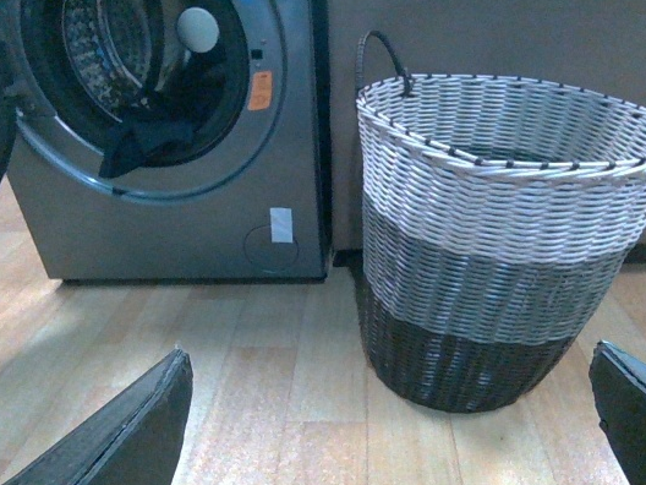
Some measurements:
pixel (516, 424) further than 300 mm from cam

yes

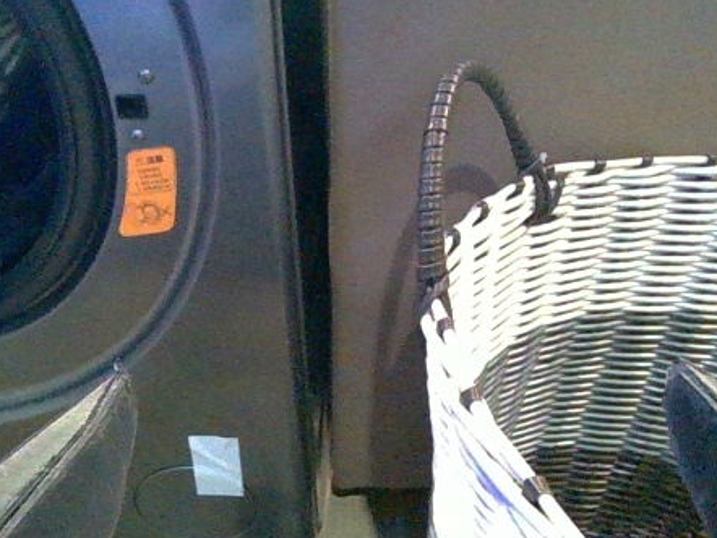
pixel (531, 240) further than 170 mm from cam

yes

